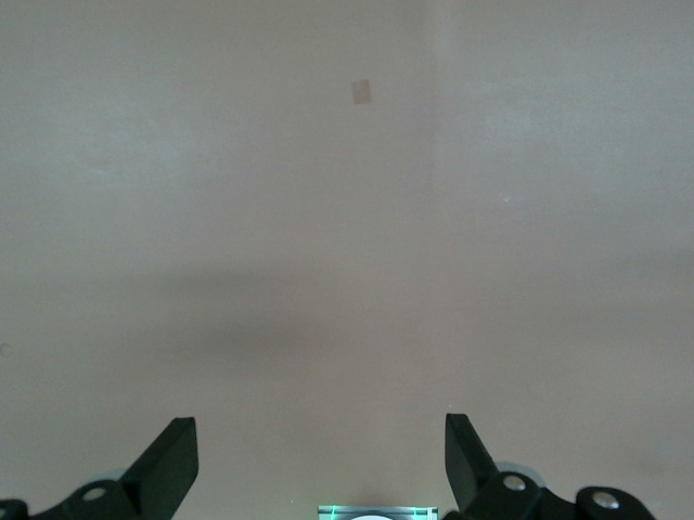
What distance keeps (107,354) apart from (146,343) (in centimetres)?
6.9

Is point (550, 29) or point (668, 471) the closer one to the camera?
point (550, 29)

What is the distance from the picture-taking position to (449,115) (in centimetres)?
55.9

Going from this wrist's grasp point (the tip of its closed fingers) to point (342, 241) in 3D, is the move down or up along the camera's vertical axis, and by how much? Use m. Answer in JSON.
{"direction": "up", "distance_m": 0.096}

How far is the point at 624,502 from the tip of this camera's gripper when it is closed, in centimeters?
10.2

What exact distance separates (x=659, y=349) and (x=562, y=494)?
0.272m

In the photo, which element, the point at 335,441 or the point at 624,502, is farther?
the point at 335,441

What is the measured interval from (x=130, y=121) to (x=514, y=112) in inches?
20.72

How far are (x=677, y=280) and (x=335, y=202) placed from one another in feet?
1.609

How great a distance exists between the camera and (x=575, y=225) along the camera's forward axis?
57.7 centimetres

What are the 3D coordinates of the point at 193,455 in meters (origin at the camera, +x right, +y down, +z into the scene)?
(-0.057, 0.069, 0.152)

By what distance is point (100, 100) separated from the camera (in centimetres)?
58.1

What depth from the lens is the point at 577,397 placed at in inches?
24.61

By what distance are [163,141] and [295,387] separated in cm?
40.9

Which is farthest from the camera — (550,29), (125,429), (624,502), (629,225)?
(125,429)

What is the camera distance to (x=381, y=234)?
1.952ft

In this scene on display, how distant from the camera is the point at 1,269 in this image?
0.639 m

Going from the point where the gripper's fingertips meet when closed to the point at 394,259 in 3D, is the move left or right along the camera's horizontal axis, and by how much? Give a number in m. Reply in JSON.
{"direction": "right", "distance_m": 0.073}

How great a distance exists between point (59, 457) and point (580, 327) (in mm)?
859

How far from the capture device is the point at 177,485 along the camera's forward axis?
134 millimetres

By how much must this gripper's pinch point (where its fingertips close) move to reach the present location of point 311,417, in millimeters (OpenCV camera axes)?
(-50, 178, 493)

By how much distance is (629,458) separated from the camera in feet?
2.099

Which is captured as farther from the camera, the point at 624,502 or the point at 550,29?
the point at 550,29

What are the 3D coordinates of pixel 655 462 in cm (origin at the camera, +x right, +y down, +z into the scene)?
(46.7, 30.2, 63.8)

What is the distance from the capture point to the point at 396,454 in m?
0.662

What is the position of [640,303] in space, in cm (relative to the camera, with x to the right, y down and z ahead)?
(41.2, 5.6, 59.2)

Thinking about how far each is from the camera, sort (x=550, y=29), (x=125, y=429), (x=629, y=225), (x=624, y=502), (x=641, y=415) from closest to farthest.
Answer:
(x=624, y=502), (x=550, y=29), (x=629, y=225), (x=641, y=415), (x=125, y=429)
